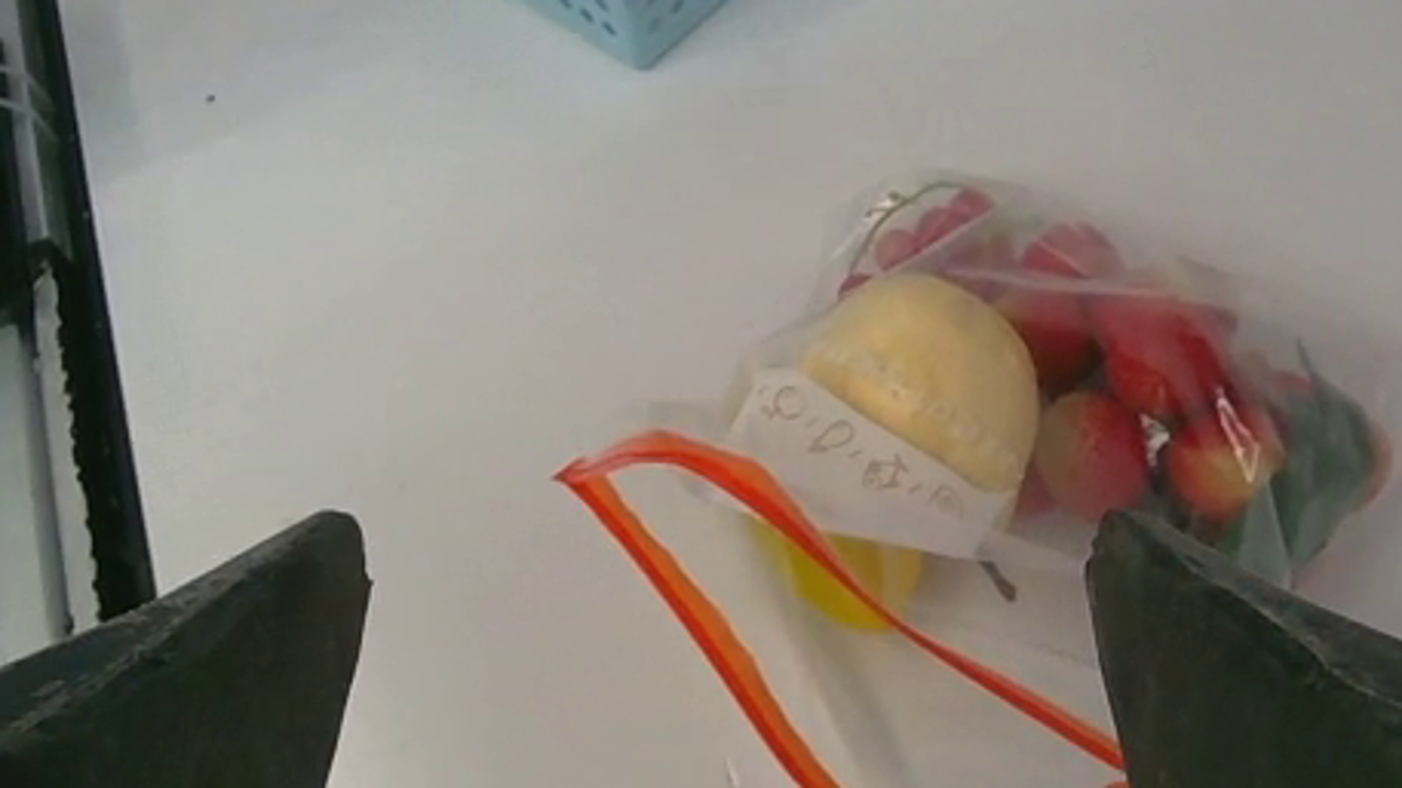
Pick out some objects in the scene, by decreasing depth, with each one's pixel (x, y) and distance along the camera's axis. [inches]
red fruit: [891, 249]; 17.8 in
red fruit: [1066, 249]; 16.3 in
yellow lemon: [891, 574]; 15.7 in
red fruit: [1053, 326]; 15.1 in
red fruit: [1090, 452]; 14.7 in
red fruit: [1164, 366]; 14.1 in
red fruit: [1219, 464]; 13.9 in
round yellow fruit: [921, 357]; 13.8 in

